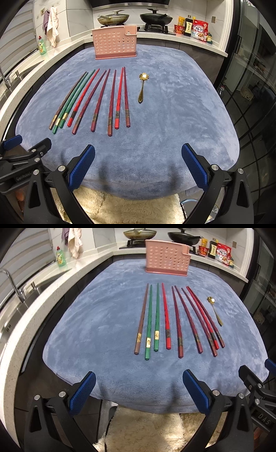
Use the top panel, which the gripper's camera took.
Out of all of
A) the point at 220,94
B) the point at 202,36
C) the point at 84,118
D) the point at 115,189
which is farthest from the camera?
the point at 220,94

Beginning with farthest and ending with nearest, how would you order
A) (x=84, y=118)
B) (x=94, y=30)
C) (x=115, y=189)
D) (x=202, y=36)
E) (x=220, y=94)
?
(x=220, y=94) → (x=202, y=36) → (x=94, y=30) → (x=84, y=118) → (x=115, y=189)

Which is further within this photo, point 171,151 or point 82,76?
point 82,76

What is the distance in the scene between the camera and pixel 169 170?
0.495 feet

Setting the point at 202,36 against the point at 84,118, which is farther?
the point at 202,36

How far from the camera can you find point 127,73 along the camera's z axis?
0.315m

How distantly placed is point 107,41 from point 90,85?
223mm

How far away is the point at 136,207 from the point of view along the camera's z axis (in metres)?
0.155

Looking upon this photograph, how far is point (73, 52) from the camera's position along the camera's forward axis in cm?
56.4

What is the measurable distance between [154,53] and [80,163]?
0.536m

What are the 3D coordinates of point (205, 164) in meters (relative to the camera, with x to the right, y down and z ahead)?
(0.055, 0.040, 0.068)

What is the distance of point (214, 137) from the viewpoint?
7.34 inches

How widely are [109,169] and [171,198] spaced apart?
0.543 ft

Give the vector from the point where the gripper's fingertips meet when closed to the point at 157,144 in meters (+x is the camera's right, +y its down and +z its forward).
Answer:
(0.031, 0.013, 0.049)

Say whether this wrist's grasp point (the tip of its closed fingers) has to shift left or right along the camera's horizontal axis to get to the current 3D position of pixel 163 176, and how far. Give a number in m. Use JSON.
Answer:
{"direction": "right", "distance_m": 0.038}

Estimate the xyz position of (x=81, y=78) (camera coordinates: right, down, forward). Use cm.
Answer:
(-18.8, -12.4, 30.3)

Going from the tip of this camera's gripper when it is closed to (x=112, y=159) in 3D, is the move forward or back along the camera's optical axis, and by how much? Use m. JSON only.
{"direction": "forward", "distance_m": 0.030}

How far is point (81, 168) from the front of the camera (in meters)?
0.075

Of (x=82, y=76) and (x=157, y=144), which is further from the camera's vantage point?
(x=82, y=76)

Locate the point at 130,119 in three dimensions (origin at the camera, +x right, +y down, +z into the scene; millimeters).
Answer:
(-16, 7, 210)

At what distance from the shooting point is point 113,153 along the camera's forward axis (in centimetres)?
16.6

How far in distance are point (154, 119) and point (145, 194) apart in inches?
5.58

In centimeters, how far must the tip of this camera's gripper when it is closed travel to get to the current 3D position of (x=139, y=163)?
4.8

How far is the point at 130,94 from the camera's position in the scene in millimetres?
256

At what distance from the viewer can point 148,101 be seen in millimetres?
241

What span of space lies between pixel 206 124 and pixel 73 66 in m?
0.533
